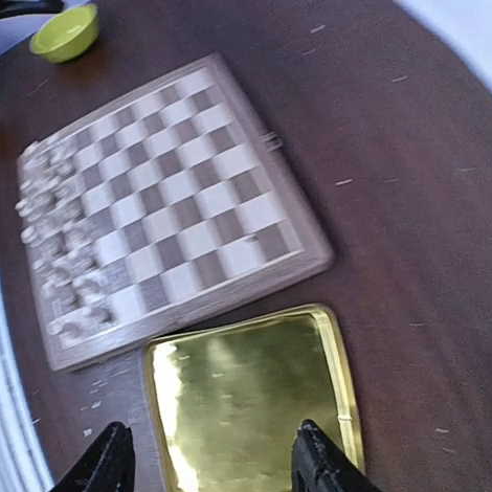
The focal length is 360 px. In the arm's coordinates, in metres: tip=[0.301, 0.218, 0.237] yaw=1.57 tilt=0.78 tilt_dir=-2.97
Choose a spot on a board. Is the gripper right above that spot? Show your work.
Board: at (163, 209)
Spot straight below the gripper: (252, 394)
Offset right in the picture ≈ -0.076 m
Offset up in the picture ≈ 0.175 m
Picture right, in the arm's axes = (cos(yaw), sin(yaw)) = (cos(1.57), sin(1.57)) = (0.001, 1.000)
Picture up, in the arm's axes = (-sin(yaw), cos(yaw)) = (-1.000, 0.001)
Move = offset right * picture right + offset up * picture up = -0.076 * (0.001, 1.000) + 0.175 * (-1.000, 0.001) = (-0.175, -0.076) m
Goal = tip + move = (0.301, 0.218) + (-0.175, -0.076) = (0.126, 0.142) m
Length of the move = sqrt((-0.175)^2 + (-0.076)^2) = 0.191 m
Lined up (within 0.02 m)? 0.191 >= 0.02, so no
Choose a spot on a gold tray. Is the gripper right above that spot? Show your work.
Gold tray: at (233, 389)
Spot straight below the gripper: (252, 394)
Offset right in the picture ≈ -0.017 m
Offset up in the picture ≈ 0.005 m
Picture right, in the arm's axes = (cos(yaw), sin(yaw)) = (cos(1.57), sin(1.57)) = (0.001, 1.000)
Picture up, in the arm's axes = (-sin(yaw), cos(yaw)) = (-1.000, 0.001)
Move = offset right * picture right + offset up * picture up = -0.017 * (0.001, 1.000) + 0.005 * (-1.000, 0.001) = (-0.005, -0.017) m
Goal = tip + move = (0.301, 0.218) + (-0.005, -0.017) = (0.296, 0.201) m
Length of the move = sqrt((-0.005)^2 + (-0.017)^2) = 0.018 m
Lined up (within 0.02 m)? 0.018 < 0.02, so yes
